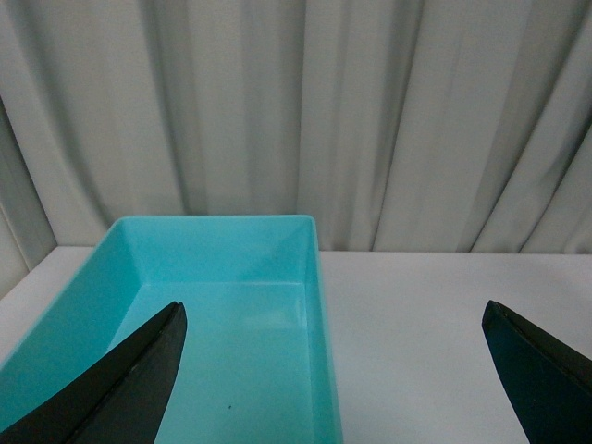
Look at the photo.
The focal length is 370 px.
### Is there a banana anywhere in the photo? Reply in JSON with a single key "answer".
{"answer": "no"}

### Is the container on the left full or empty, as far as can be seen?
Empty

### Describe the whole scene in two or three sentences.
An open turquoise bin sits on the left side of a plain white surface, with a pale grey curtain hanging in folds behind it. Two dark gripper fingers reach in from the lower left and the right edge. The right side of the surface is otherwise clear.

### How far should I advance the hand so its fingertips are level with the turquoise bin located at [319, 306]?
About 0.177 meters.

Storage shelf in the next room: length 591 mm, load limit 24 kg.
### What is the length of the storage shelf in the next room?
The storage shelf is 591 mm long.

